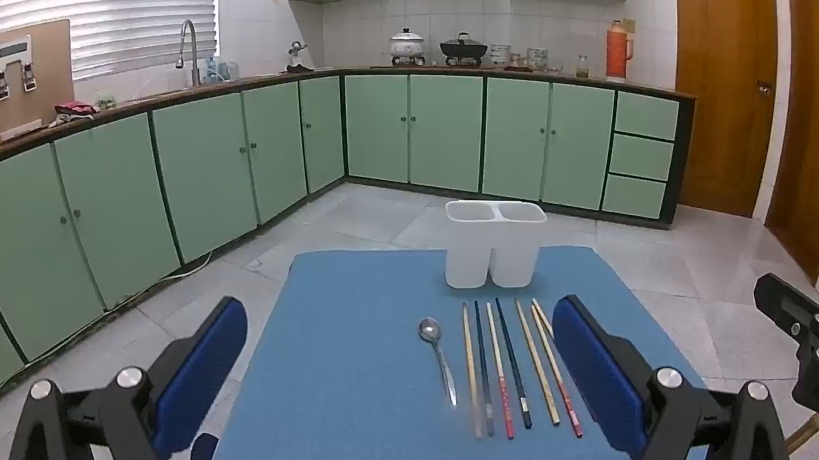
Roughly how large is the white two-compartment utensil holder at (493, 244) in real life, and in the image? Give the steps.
True span ≈ 13.4 cm
Opposite edges: (496, 200), (496, 285)
Apparent span = 285 - 200 = 85 px
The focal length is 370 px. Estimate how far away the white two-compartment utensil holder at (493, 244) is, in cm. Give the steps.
Distance = focal length × true span / apparent span = 370 × 13.4 / 85 = 58.3 cm
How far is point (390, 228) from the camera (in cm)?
190.9
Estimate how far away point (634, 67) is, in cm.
197.0
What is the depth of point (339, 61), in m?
2.885
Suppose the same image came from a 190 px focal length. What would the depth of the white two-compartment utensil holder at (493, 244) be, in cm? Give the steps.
Distance = focal length × true span / apparent span = 190 × 13.4 / 85 = 30.0 cm
